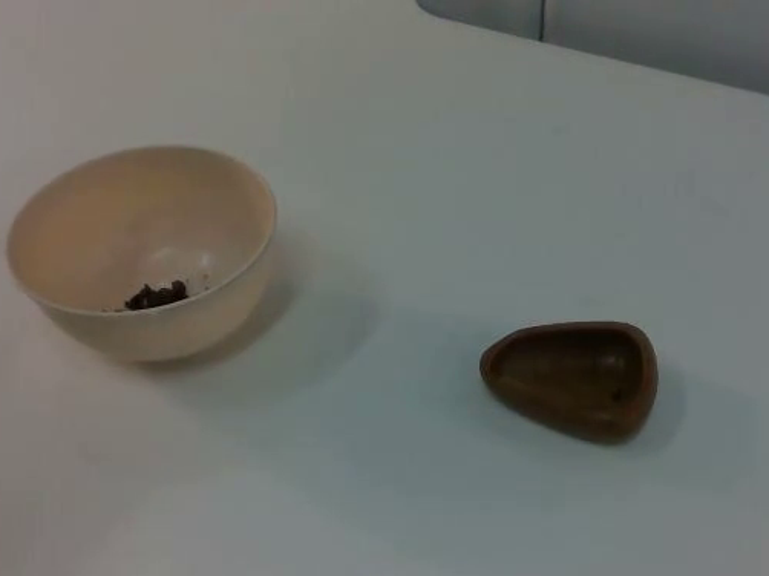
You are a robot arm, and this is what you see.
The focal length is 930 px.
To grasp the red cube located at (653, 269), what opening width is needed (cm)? not in view
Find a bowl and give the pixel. (143, 248)
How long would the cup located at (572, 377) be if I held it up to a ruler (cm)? 9.1 cm
